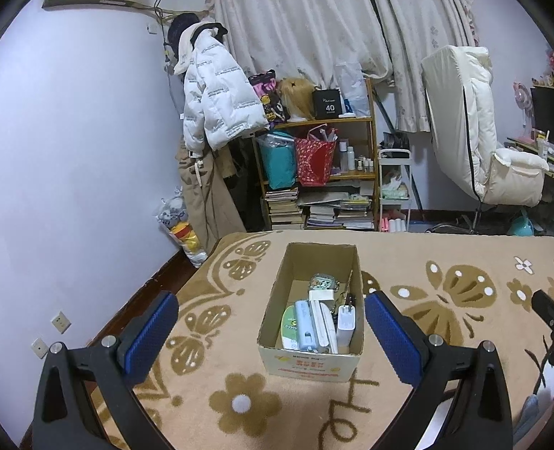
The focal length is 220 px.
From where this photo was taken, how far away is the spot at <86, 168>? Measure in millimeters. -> Estimated at 784 mm.
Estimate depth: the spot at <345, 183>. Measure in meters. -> Depth: 1.263 m.
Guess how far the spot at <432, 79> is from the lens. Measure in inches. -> Depth: 29.8 in.
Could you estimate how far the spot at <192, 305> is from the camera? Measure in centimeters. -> Roughly 50.2 cm.
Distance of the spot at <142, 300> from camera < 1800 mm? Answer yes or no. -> yes
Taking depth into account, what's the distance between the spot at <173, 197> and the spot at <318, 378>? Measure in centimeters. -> roughly 135.4 cm
